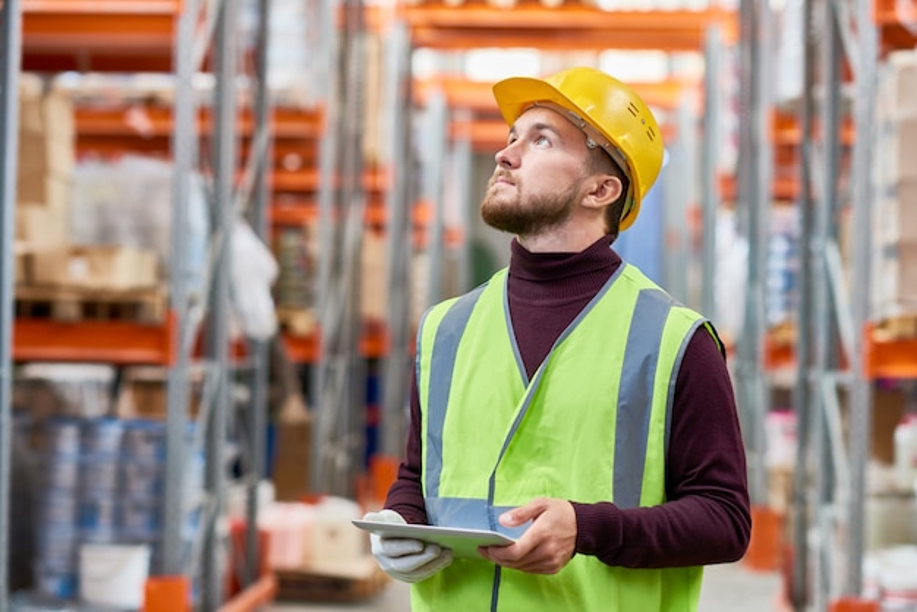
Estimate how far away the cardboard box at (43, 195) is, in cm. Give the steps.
Opposite edges: (16, 192), (69, 192)
Physical size ≈ 25.0 cm
Size in pixels = 69 − 16 = 53 px
Focal length ≈ 1340 px
Depth = focal length × physical size / size in pixels = 1340 × 25.0 / 53 = 632.1 cm
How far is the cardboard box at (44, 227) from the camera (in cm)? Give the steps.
Opposite edges: (15, 225), (67, 225)
Physical size ≈ 24.7 cm
Size in pixels = 67 − 15 = 52 px
Depth = focal length × physical size / size in pixels = 1340 × 24.7 / 52 = 636.5 cm
